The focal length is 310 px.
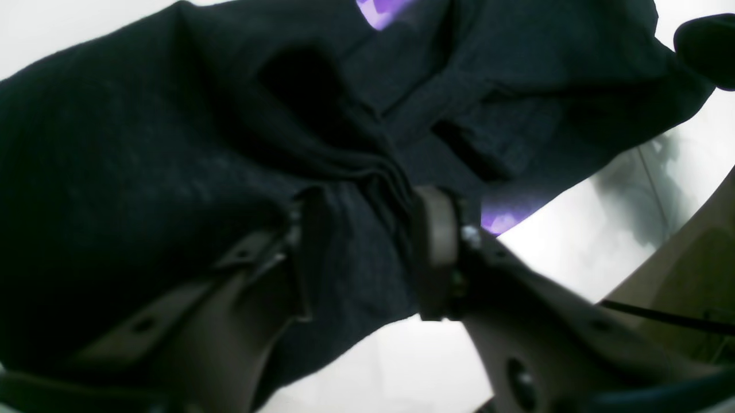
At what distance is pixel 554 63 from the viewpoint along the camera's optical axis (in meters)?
0.181

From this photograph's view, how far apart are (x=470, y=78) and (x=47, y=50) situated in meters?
0.189

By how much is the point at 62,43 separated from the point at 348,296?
0.162 meters

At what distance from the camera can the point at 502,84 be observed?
0.167 metres

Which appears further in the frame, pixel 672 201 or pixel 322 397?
pixel 672 201

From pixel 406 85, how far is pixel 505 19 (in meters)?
0.077

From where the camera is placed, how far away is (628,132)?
200 millimetres

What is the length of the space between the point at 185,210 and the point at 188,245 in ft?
0.045

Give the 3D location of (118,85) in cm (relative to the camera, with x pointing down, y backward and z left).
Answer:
(-4.6, -11.5, 9.5)

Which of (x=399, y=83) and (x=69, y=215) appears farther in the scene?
(x=399, y=83)

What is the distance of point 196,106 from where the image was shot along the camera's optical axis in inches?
4.89

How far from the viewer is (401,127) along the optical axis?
5.89 inches

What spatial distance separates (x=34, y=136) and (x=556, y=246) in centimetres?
26.8

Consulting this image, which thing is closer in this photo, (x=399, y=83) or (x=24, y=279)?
(x=24, y=279)

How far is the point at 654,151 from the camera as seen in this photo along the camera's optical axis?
0.245 m

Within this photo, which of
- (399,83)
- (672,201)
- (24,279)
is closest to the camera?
(24,279)

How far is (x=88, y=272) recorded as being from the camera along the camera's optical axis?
4.36 inches

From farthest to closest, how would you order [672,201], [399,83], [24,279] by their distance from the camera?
1. [672,201]
2. [399,83]
3. [24,279]

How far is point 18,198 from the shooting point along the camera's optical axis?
0.105 meters

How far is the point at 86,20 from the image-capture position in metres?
0.131

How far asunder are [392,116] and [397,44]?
0.134ft

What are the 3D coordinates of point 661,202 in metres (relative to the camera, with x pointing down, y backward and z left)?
(-0.006, -0.248, -0.231)

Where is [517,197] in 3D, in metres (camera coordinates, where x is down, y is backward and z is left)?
(-0.007, -0.181, -0.084)
